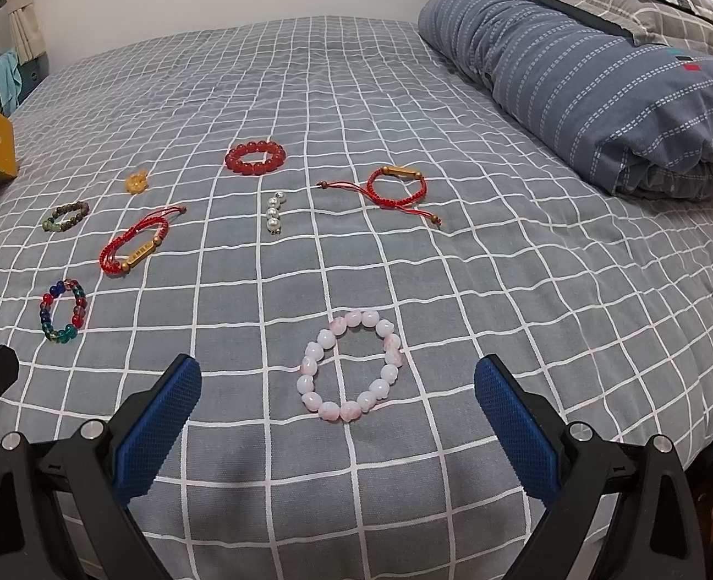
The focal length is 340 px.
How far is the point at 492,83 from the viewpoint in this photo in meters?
0.57

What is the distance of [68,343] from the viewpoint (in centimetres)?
19.1

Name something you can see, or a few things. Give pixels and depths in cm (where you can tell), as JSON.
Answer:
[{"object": "grey checked bedspread", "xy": [524, 248], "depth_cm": 28.1}, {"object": "pale pink round-bead bracelet", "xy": [351, 366]}]

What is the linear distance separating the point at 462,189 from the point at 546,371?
20.4cm

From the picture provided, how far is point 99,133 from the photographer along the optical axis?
44.2cm

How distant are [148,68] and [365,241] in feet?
3.07

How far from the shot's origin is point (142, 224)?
0.27 meters

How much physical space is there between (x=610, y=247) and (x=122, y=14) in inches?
59.63

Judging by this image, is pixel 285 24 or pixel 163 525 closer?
pixel 163 525

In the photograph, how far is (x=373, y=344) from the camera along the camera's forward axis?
0.22 metres

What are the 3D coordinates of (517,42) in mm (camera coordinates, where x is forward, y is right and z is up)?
(410, 281, 409)

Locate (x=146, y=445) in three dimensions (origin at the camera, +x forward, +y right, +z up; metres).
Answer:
(0.068, -0.053, -0.041)

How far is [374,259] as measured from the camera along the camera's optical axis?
0.27 meters

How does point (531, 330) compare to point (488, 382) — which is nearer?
point (488, 382)

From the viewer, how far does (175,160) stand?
0.36m

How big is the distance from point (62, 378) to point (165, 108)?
545 millimetres

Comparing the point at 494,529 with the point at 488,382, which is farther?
the point at 494,529

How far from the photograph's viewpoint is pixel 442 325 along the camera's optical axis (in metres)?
0.23
